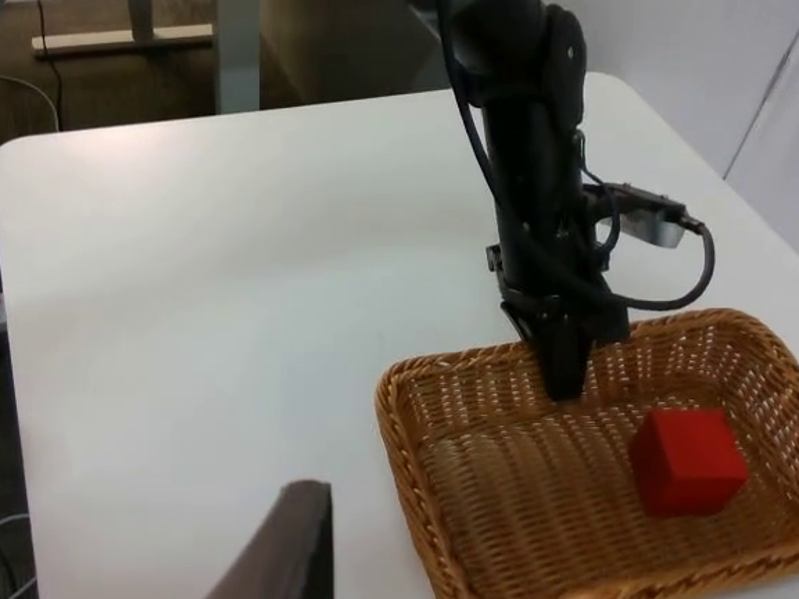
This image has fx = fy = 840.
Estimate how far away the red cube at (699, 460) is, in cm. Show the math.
Physical size ≈ 7.0 cm
Opposite edges: (632, 464), (743, 459)
Size in pixels = √((743 − 632)² + (464 − 459)²) = 111 px
Distance from the camera = focal length × physical size / size in pixels = 840 × 7.0 / 111 = 53.0 cm
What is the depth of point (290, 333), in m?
0.657
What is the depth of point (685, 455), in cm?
54.0
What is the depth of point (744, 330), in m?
0.626
